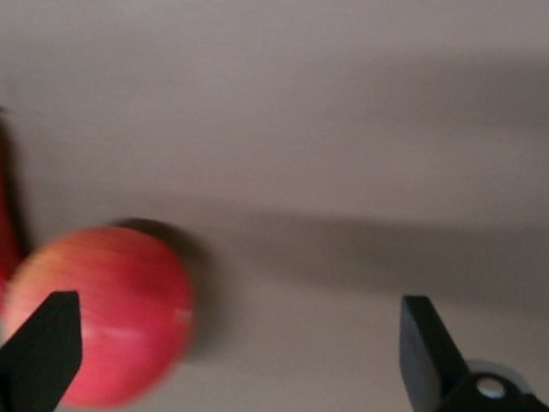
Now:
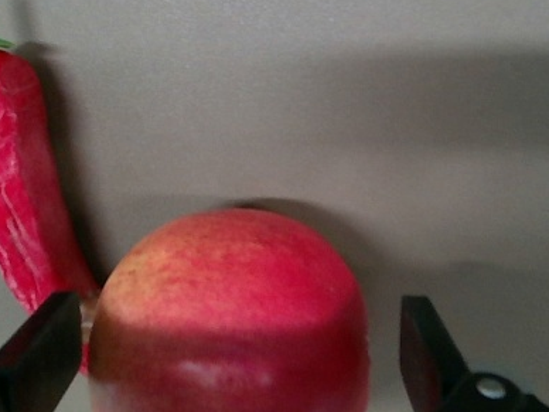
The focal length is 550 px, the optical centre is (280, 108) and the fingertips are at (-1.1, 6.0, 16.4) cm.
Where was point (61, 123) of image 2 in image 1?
[7, 159]
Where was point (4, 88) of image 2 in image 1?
out of view
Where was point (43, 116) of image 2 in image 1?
out of view
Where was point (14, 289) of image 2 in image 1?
out of view
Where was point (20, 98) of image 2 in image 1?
out of view
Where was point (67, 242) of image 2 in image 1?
[8, 241]
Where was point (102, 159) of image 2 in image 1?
[37, 182]
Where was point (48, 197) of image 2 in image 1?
out of view
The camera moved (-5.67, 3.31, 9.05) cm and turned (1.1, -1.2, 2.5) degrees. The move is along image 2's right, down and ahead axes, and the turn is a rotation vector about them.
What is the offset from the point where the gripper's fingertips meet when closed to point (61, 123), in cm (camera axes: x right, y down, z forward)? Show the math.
Same point in image 1: (7, 159)
Lens distortion: small
With the camera's turn undone = (7, 159) rotated by (-1.1, 1.2, -2.5) degrees = (23, 181)
Parallax in y = 181 - 123 = 58 px
Pixels from centre = 181 - 108 = 73 px
Depth = (focal length * move down - pixels from centre * move ahead) / parallax = (550 * 3.31 - 73 * 9.05) / 58 = (1820.5 - 660.65) / 58 = 1159.85 / 58 = 20.0 cm
Right of the camera = (x - centre x) * depth / focal length = (61 - 280) * 20.0 / 550 = -8.0 cm
Down from the camera = (y - centre y) * depth / focal length = (123 - 108) * 20.0 / 550 = 0.5 cm
Offset = (right, down, depth) - fingertips = (-8.0, 0.5, 20.0) - (-1.1, 6.0, 16.4) = (-6.9, -5.5, 3.6) cm
Between the fingers? no
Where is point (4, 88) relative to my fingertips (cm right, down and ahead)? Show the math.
Same point in image 1: out of view, so can't triangulate
Depth ~ 17.5 cm
Right of the camera = (x - centre x) * depth / focal length = (4 - 280) * 17.5 / 550 = -8.8 cm
Down from the camera = (y - centre y) * depth / focal length = (88 - 108) * 17.5 / 550 = -0.6 cm
Offset = (right, down, depth) - fingertips = (-8.8, -0.6, 17.5) - (-1.1, 6.0, 16.4) = (-7.7, -6.6, 1.1) cm
Between the fingers? no
